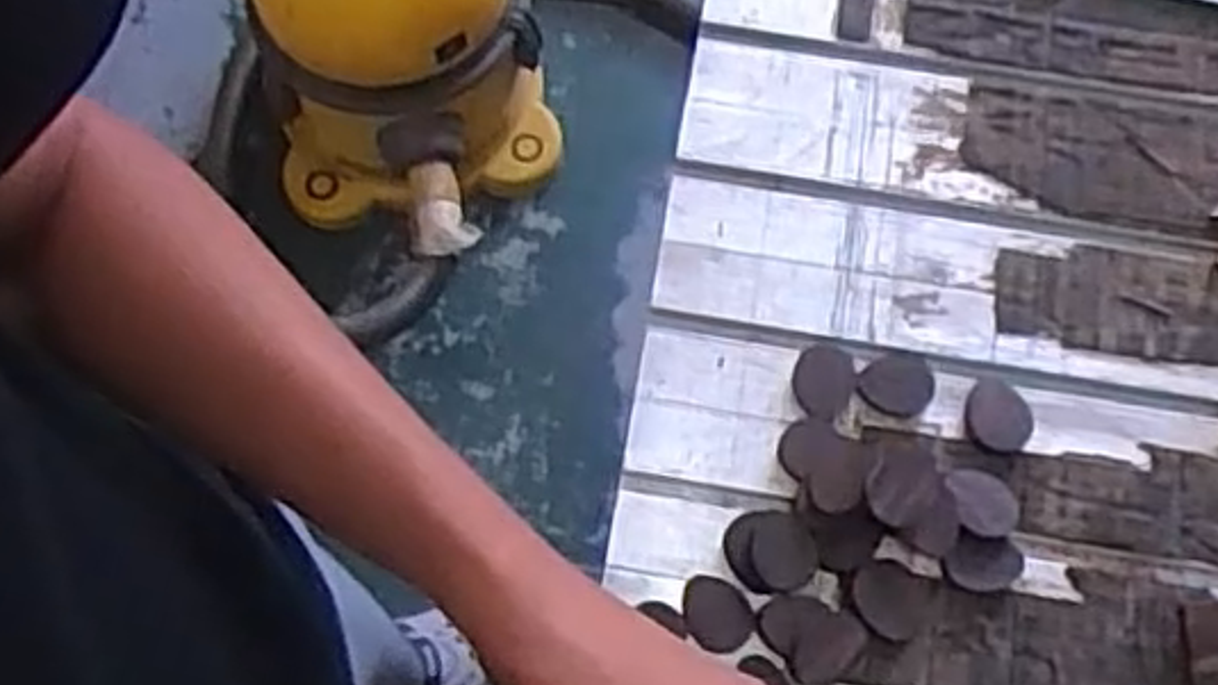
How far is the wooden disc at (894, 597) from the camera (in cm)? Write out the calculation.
Edges: (889, 561), (890, 644)
Actual size: about 4.5 cm
Apparent size = sqrt((890 - 889)^2 + (644 - 561)^2) = 83 px
Focal length: about 1380 px
Distance from the camera = focal length * actual size / apparent size = 1380 * 4.5 / 83 = 74.8 cm
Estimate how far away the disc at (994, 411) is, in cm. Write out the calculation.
Edges: (998, 378), (998, 454)
Actual size: about 4.4 cm
Apparent size = 454 - 378 = 76 px
Distance from the camera = focal length * actual size / apparent size = 1380 * 4.4 / 76 = 79.9 cm
